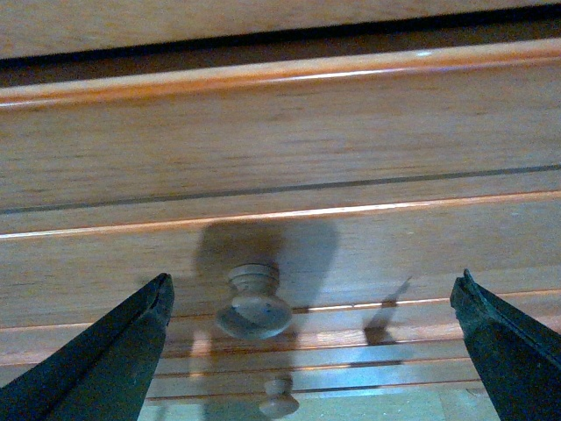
[request] is the round knob at (255,303) left of the jaws
True or false?
[reply] true
